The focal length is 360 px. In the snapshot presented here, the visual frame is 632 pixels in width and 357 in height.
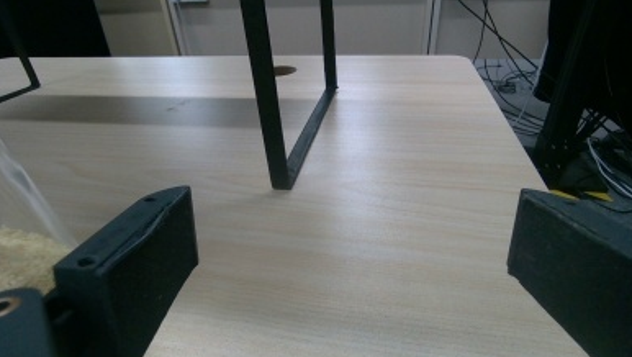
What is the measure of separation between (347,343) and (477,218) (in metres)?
0.141

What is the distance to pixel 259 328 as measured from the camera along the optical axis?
7.64 inches

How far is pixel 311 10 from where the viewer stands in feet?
4.985

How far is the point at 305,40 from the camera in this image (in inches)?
62.61

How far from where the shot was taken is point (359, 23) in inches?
60.32

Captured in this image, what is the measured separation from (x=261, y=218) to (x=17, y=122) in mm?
415

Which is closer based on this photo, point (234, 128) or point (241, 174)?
point (241, 174)

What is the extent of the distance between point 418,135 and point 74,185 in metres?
0.345

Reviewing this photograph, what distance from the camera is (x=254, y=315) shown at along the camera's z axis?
20.1 cm

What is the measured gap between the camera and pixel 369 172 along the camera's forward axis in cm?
32.5

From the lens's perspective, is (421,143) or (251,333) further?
(421,143)

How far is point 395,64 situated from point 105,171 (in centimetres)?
48.3

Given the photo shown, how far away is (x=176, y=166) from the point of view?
1.163ft

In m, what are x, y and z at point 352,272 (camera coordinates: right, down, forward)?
(0.023, 0.060, 0.225)

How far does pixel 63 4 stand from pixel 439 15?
1.399 m

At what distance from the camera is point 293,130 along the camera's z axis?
415 millimetres

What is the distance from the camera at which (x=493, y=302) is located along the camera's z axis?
0.664 feet

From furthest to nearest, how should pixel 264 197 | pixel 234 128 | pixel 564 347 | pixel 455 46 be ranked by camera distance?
pixel 455 46 → pixel 234 128 → pixel 264 197 → pixel 564 347

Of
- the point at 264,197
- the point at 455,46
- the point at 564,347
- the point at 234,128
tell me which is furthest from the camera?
the point at 455,46

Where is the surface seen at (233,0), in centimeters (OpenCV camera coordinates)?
(-36.0, -77.5, 154.1)

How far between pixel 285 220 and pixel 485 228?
0.479 ft

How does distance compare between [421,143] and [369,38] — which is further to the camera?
[369,38]

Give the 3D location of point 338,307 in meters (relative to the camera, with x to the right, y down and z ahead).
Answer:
(0.013, 0.074, 0.204)
